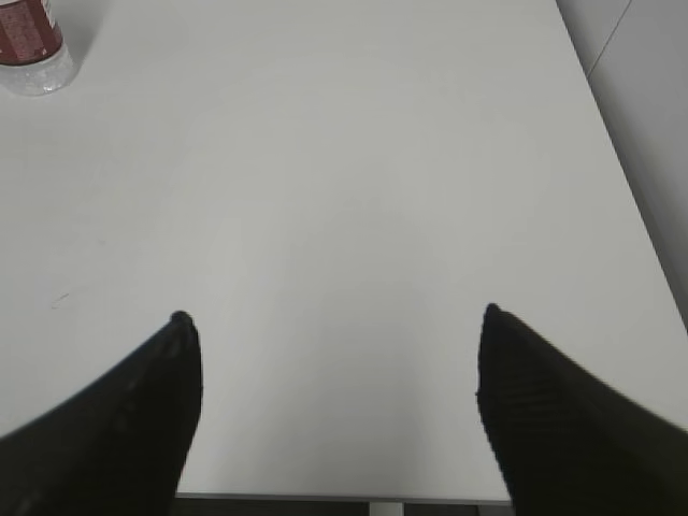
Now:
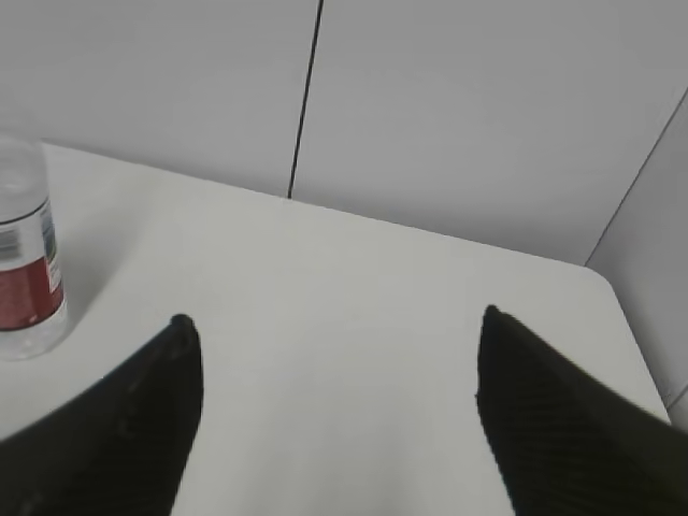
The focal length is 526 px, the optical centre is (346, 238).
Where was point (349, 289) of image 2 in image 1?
[309, 17]
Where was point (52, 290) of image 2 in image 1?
[52, 26]
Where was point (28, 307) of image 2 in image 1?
[38, 40]
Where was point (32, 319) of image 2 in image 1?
[44, 52]
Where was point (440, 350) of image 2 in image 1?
[392, 55]
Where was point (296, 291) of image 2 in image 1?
[261, 24]
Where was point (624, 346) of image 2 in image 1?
[554, 34]
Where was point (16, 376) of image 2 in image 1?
[45, 105]
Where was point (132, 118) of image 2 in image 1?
out of view
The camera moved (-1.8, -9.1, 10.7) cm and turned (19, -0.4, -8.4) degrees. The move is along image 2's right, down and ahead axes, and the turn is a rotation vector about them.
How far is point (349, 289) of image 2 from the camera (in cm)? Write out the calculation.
In image 1: (309, 17)
Lens distortion: small
Without the rotation = (309, 17) rotated by (-19, 0.4, 8.4) degrees = (333, 200)
Parallax in y = 200 − 289 = -89 px
Pixels from centre = 200 − 238 = -38 px
Depth = (focal length × move down − pixels from centre × move ahead) / parallax = (526 × (-9.1) − (-38) × 10.7) / (-89) = (-4786.6 − (-406.6)) / (-89) = -4380 / (-89) = 49.2 cm
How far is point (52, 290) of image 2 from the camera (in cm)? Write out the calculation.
In image 1: (52, 26)
Lens distortion: small
Without the rotation = (52, 26) rotated by (-19, 0.4, 8.4) degrees = (100, 175)
Parallax in y = 175 − 290 = -115 px
Pixels from centre = 175 − 238 = -63 px
Depth = (focal length × move down − pixels from centre × move ahead) / parallax = (526 × (-9.1) − (-63) × 10.7) / (-115) = (-4786.6 − (-674.1)) / (-115) = -4112.5 / (-115) = 35.8 cm
